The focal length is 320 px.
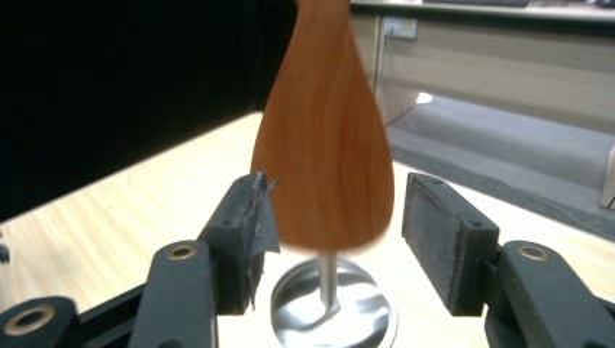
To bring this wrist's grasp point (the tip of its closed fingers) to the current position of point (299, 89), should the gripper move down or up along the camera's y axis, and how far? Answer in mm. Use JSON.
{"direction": "up", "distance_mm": 49}

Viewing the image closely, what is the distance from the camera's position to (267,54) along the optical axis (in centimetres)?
147.1

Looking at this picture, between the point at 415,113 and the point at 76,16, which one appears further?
the point at 415,113

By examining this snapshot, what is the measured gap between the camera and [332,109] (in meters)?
0.156

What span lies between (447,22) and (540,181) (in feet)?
3.194

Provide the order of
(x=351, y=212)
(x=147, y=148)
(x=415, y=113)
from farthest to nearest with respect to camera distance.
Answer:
(x=415, y=113)
(x=147, y=148)
(x=351, y=212)

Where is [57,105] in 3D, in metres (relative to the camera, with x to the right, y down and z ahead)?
(-0.757, -0.208, 0.948)

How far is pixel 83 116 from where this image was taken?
39.90 inches

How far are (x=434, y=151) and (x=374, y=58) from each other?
597 millimetres

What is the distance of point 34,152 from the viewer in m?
0.943

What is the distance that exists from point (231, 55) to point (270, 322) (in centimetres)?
128.1

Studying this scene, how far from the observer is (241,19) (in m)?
1.353

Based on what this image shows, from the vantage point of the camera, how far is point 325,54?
0.495 ft

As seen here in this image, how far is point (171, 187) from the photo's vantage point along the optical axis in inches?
21.17

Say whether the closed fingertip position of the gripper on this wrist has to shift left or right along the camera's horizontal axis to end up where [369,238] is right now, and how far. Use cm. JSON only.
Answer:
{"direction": "right", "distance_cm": 2.5}

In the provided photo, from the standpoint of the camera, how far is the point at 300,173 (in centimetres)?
16.7

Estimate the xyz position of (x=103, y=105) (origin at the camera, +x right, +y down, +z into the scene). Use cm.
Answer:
(-68.2, -23.0, 105.1)

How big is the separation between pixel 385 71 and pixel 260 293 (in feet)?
5.169

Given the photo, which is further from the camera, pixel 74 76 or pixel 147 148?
pixel 147 148

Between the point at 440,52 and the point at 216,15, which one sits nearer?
the point at 216,15

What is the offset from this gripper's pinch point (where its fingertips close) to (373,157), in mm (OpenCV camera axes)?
(26, -15, 51)

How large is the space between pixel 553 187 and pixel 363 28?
117.6cm

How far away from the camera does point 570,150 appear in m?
1.686

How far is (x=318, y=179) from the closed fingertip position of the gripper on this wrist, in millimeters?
53

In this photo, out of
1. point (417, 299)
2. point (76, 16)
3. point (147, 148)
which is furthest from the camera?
point (147, 148)

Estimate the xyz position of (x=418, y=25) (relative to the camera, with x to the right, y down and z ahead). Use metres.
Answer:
(0.522, -0.694, 1.467)

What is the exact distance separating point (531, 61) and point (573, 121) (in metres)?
0.296
